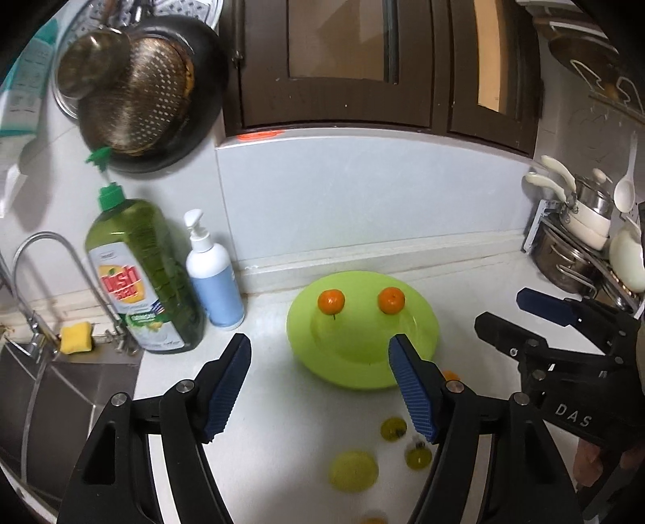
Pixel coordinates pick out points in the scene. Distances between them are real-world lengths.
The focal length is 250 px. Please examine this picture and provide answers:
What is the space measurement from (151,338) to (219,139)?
0.296 metres

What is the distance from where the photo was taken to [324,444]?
229 millimetres

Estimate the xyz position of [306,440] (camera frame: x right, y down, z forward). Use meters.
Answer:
(-0.015, 0.188, 0.233)

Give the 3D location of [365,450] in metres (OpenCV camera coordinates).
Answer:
(0.051, 0.196, 0.220)

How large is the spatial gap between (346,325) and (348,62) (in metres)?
0.435

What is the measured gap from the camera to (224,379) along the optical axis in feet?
0.268

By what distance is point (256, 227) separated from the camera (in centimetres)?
36.8

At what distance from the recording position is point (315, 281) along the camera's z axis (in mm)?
415

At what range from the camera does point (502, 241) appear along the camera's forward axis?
495mm

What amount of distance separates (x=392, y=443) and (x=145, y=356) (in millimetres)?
375

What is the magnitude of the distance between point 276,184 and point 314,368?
10.01 inches

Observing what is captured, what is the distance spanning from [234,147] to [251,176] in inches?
1.94

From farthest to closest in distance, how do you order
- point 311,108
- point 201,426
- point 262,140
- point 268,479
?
point 311,108
point 262,140
point 268,479
point 201,426

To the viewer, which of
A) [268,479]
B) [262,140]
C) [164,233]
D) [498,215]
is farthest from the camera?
[498,215]

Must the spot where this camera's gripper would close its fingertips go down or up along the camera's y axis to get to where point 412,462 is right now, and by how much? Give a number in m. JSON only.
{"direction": "down", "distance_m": 0.161}

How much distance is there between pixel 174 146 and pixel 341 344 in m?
0.346

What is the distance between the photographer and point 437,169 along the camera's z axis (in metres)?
0.367

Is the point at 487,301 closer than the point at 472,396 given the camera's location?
No

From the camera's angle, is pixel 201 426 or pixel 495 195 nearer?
pixel 201 426

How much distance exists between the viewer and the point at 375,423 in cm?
24.6

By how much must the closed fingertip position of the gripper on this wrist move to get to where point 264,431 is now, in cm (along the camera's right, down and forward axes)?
(-6.4, 14.8, 11.0)

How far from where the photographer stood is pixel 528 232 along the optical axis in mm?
491

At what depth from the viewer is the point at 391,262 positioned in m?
0.453

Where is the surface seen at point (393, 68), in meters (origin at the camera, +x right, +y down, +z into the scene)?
(0.129, -0.360, 0.310)

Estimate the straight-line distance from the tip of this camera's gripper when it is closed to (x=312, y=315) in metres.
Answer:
0.240

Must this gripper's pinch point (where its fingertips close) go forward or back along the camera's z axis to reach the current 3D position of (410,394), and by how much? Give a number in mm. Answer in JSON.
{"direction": "back", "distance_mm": 46}

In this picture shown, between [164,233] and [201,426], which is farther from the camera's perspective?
[164,233]
